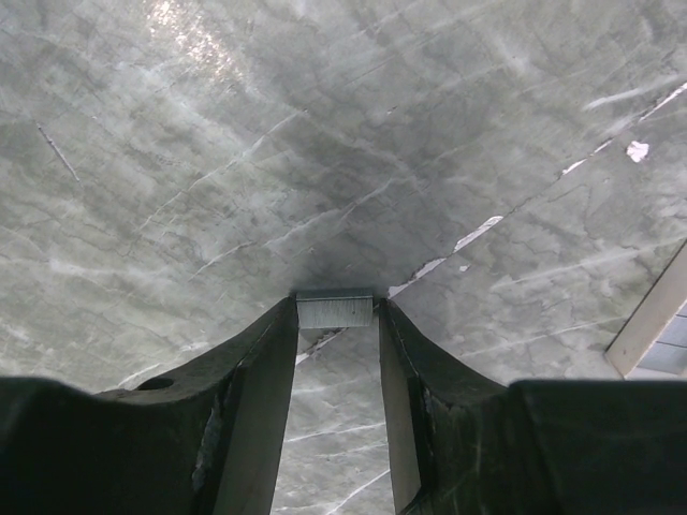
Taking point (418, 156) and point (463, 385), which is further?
point (418, 156)

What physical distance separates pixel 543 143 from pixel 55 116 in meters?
0.14

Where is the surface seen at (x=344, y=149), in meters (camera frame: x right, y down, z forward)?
(-0.002, -0.031, 0.122)

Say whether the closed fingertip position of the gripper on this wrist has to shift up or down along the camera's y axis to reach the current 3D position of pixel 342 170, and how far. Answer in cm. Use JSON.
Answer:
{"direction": "up", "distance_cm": 4.4}

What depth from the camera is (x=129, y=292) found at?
5.80 inches

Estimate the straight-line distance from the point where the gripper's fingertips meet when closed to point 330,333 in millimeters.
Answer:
14

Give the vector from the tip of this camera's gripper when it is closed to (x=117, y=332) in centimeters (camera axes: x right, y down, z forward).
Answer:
(-8.2, 1.0, 0.7)

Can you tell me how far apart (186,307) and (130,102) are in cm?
7.1

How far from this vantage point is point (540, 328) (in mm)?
158

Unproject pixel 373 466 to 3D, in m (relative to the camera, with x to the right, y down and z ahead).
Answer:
(0.010, 0.101, 0.201)

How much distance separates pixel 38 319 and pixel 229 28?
126 millimetres

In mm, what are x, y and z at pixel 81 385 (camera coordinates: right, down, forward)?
(-111, 53, 171)

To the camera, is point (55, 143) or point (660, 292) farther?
point (660, 292)

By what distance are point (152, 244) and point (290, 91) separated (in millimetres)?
67

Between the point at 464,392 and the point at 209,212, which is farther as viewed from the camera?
the point at 209,212

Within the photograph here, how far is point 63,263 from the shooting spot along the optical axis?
14.1 centimetres

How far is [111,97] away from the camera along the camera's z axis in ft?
0.37

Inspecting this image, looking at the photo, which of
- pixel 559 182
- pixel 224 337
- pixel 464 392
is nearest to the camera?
pixel 464 392

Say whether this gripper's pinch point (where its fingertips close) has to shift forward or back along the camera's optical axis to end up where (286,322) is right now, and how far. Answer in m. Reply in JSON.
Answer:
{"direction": "back", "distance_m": 0.023}

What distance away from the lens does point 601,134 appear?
0.396 ft

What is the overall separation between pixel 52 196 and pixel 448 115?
12.1 centimetres

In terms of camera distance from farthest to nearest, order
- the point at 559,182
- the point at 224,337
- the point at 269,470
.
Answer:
the point at 224,337
the point at 559,182
the point at 269,470

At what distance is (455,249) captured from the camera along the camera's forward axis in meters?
0.14

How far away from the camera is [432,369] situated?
0.08 meters

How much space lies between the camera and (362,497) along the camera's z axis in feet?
0.70

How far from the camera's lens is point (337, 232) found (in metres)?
0.14
